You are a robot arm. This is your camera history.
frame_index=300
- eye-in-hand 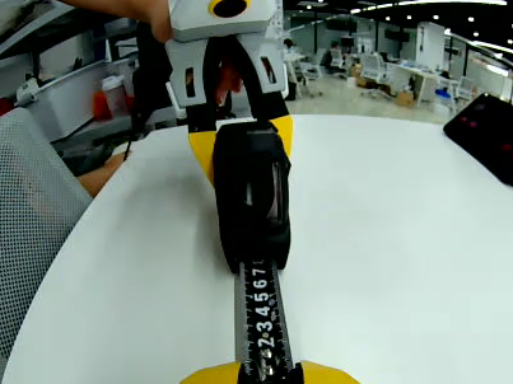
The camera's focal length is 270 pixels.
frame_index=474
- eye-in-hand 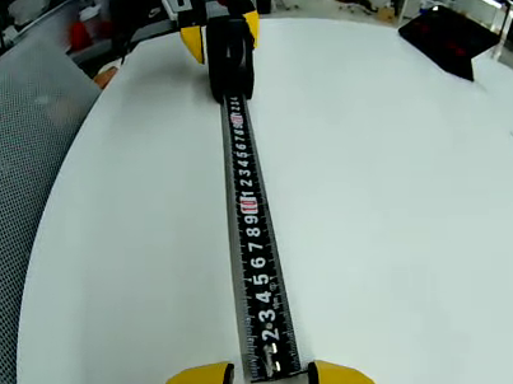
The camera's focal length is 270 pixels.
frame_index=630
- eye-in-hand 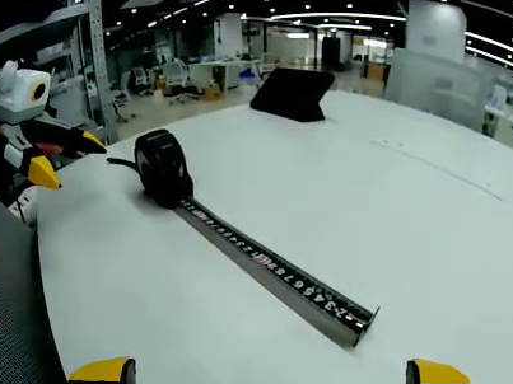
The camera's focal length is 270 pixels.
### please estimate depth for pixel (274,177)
About 36.9 centimeters from the camera.

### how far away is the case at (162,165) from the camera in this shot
It's 29.1 centimeters away.

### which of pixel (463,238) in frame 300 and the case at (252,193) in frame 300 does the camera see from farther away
Pixel (463,238) in frame 300 lies farther out.

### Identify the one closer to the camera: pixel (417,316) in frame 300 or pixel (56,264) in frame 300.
Pixel (417,316) in frame 300 sits closer.

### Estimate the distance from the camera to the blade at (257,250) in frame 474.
Somewhere near 14.1 centimeters.

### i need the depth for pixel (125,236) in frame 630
It's 26.8 centimeters away.

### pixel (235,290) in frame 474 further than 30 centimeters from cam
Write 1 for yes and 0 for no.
0

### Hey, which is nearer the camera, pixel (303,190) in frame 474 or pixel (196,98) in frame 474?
Pixel (303,190) in frame 474, it seems.

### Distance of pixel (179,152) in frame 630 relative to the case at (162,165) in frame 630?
It comes to 2.5 centimeters.

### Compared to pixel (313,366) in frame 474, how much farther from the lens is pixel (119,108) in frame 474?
Roughly 18.6 centimeters.

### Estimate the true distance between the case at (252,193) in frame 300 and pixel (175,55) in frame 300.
Estimated: 13.6 centimeters.

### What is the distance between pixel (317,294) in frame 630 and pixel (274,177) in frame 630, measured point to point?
That's roughly 21.1 centimeters.

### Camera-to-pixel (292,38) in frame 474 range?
39.6 centimeters.

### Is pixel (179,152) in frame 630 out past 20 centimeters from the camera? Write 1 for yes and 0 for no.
1

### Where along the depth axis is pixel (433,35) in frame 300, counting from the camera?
395.4 centimeters, roughly.

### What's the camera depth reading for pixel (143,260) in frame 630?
I'd estimate 23.6 centimeters.

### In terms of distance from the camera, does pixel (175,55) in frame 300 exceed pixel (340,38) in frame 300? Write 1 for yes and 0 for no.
0

